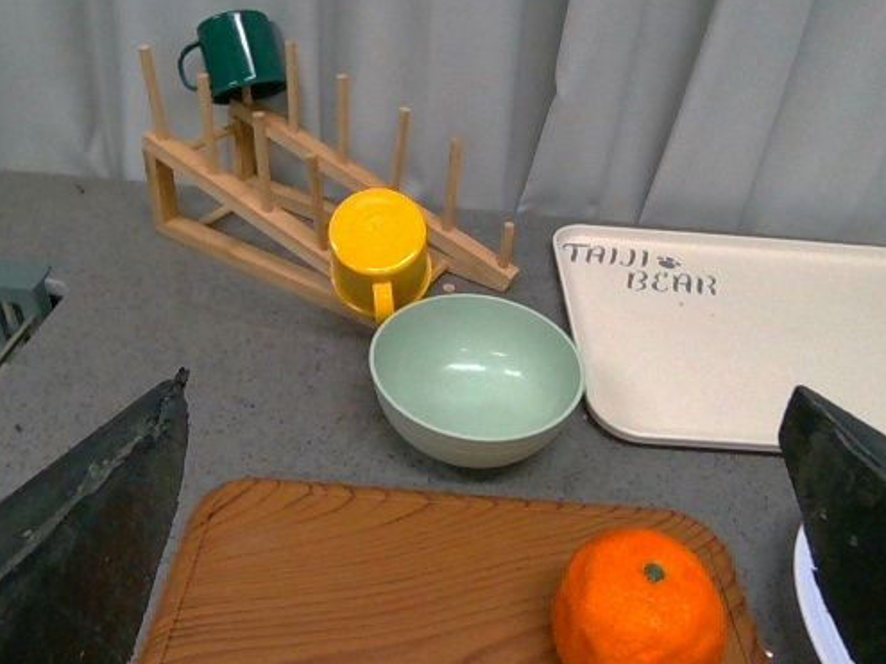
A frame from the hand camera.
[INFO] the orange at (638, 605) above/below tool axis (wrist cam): Down 20.1 centimeters
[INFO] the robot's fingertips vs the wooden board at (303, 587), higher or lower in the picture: Higher
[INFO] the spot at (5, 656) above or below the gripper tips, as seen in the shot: Below
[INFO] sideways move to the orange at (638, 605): Right 8.5 centimeters
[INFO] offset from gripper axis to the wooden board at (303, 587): Left 6.6 centimeters, down 25.6 centimeters
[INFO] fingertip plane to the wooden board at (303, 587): 16.0 centimeters
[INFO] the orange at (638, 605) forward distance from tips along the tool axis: 11.0 centimeters
